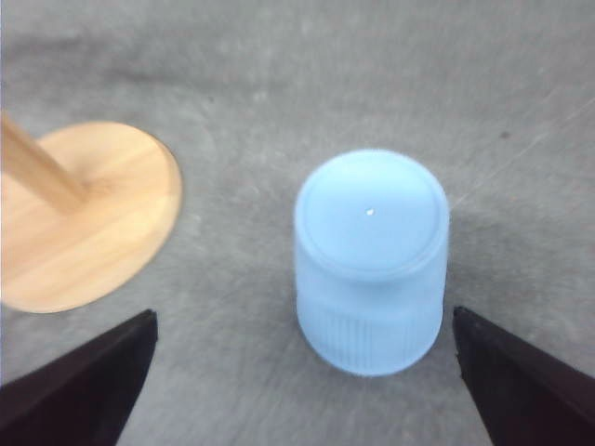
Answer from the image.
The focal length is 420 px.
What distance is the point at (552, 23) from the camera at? approximately 13.5 inches
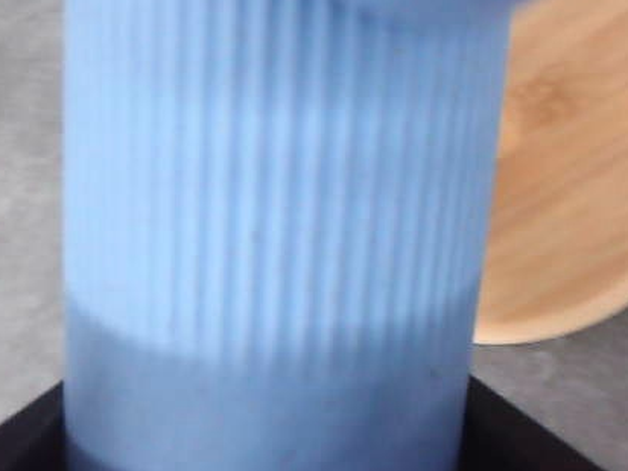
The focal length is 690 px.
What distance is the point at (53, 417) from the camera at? approximately 3.6 inches
